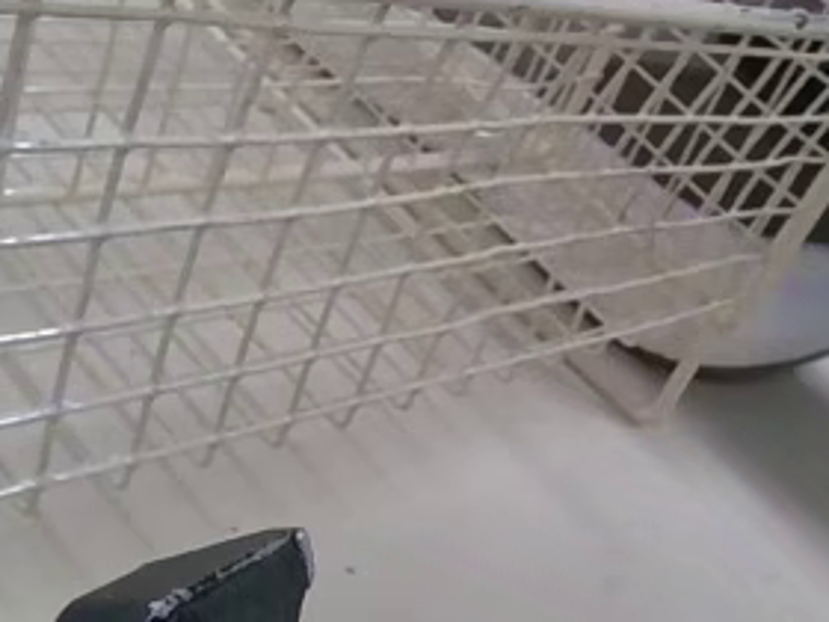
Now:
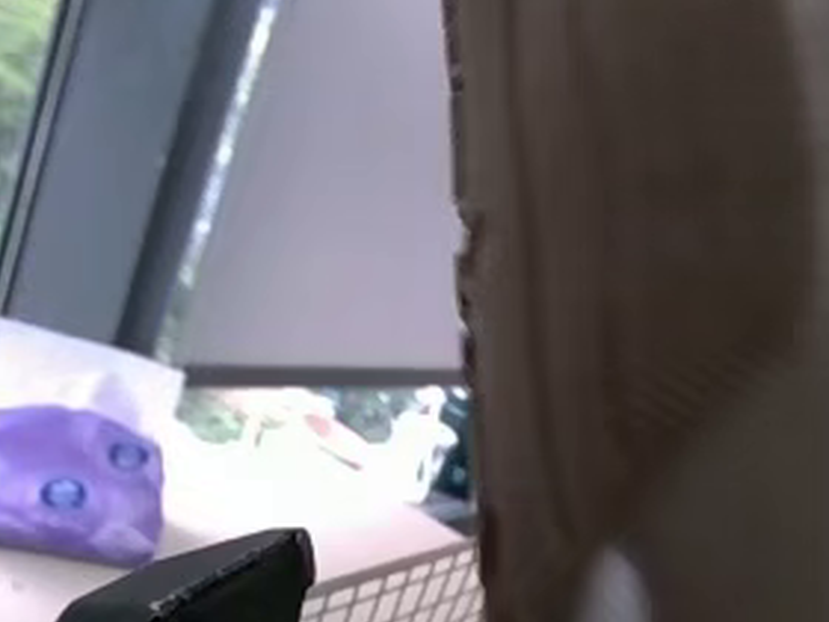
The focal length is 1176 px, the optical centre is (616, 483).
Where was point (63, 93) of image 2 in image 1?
out of view
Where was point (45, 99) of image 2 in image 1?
out of view
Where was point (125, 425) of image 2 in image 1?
out of view
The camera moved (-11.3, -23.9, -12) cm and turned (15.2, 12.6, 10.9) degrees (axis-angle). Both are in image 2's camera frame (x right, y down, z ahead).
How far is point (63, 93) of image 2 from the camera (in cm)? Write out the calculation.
Match in image 1: out of view, so can't triangulate
Depth ~ 96.7 cm
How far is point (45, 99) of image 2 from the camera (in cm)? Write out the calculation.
Match in image 1: out of view, so can't triangulate
Depth ~ 98.3 cm
